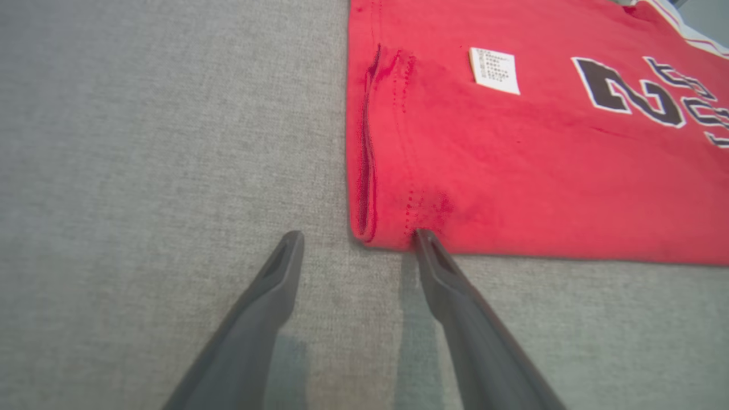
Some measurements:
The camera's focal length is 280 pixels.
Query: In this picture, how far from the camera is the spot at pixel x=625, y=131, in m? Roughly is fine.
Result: It's about 0.15 m away.
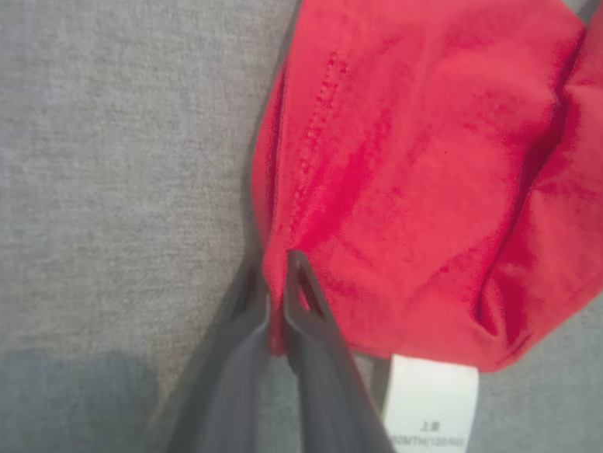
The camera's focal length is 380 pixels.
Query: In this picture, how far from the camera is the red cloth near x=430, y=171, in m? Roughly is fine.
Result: It's about 0.13 m away.
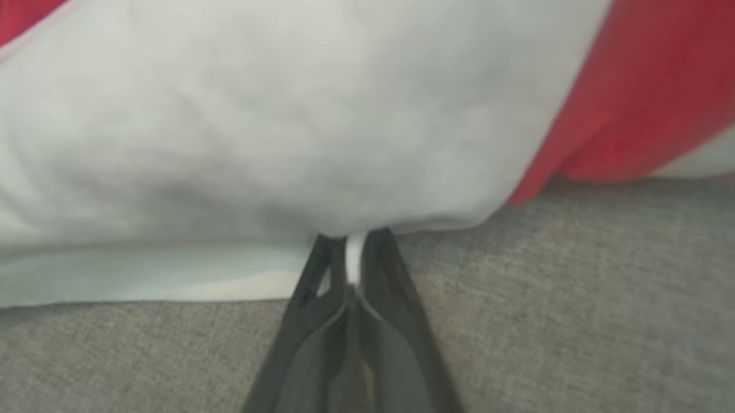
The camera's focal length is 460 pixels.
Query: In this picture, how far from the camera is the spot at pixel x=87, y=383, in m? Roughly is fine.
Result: It's about 0.11 m away.
